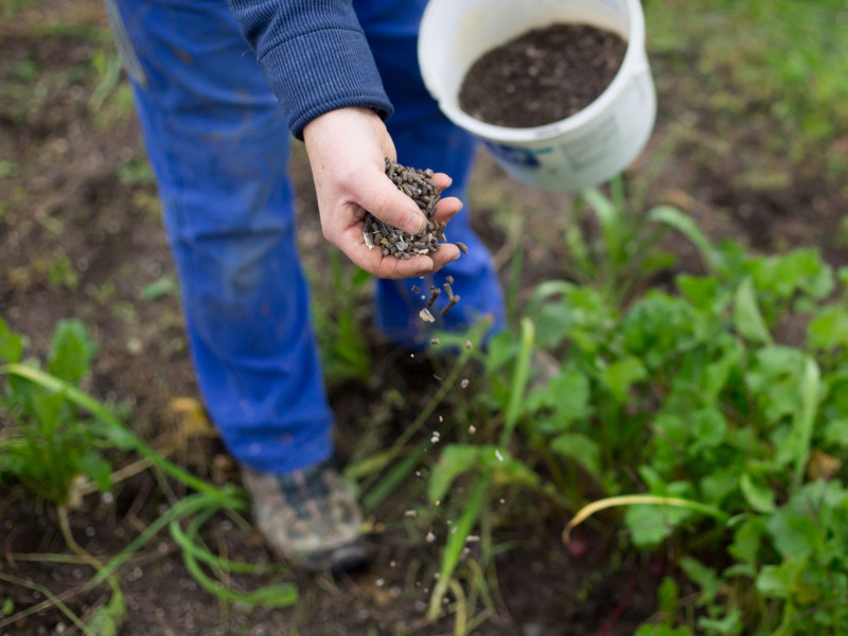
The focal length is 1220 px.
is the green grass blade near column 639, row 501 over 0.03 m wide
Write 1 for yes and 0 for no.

0

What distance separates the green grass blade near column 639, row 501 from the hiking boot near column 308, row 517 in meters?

It's about 0.47 m.

